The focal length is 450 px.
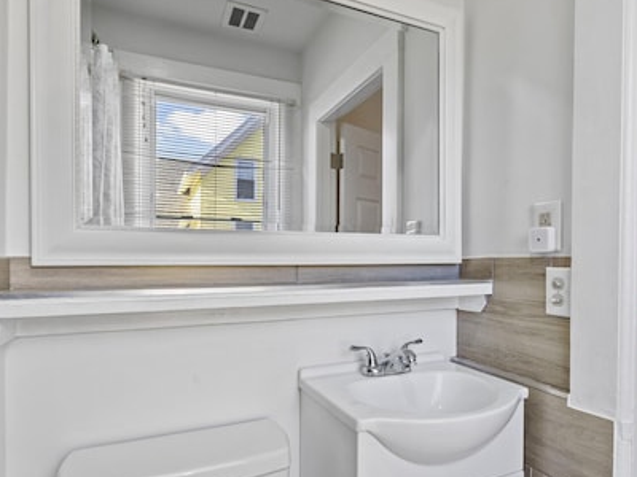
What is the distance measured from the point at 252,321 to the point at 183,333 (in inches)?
6.9

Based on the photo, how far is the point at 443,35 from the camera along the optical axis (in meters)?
1.45

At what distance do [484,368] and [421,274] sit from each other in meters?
0.35

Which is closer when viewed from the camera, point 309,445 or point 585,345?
point 585,345

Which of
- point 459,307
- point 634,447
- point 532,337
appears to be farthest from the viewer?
point 459,307

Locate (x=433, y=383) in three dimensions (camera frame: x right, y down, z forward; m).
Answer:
(0.36, 0.45, 1.31)

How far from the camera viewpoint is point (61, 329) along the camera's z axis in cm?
103

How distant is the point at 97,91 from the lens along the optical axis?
110 centimetres

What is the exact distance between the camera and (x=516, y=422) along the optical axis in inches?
41.8

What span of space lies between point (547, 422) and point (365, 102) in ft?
3.48

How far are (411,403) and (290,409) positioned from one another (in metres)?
0.36

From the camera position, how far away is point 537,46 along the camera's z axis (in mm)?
1202

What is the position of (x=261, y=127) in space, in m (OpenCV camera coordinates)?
(-0.15, -0.30, 1.27)

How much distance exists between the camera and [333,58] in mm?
1368

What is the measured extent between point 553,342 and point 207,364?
0.90 m

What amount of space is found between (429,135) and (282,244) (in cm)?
62

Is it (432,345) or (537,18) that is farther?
(432,345)

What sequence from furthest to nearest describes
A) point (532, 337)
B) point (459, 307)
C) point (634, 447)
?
point (459, 307) → point (532, 337) → point (634, 447)

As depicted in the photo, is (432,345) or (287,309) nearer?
(287,309)

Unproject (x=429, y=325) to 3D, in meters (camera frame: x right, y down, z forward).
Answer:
(0.37, 0.29, 1.45)

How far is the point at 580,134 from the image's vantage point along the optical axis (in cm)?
102

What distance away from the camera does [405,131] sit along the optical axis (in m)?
1.47

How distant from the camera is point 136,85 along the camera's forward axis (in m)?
1.15
